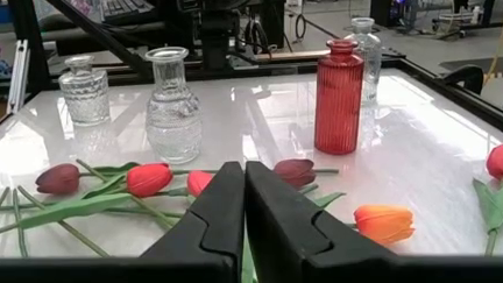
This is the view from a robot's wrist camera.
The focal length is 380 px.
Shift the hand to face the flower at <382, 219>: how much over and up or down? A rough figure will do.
That's 132 mm right and 132 mm down.
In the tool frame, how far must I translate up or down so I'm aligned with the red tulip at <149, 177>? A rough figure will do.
The up/down offset of the red tulip at <149, 177> from the tool axis, in the gripper's frame, is 137 mm down.
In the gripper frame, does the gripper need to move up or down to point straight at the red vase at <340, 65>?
In the end effector's frame, the vertical direction toward the red vase at <340, 65> is down.
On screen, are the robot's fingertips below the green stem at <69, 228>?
No.
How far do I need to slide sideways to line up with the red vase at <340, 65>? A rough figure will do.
Close to 136 mm right.
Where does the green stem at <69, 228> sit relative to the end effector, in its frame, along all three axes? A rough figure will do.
That's 136 mm left, 158 mm down and 184 mm forward.
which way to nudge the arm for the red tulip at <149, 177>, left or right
Left for the red tulip at <149, 177>.
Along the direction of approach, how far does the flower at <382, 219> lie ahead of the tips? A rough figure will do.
Roughly 162 mm.
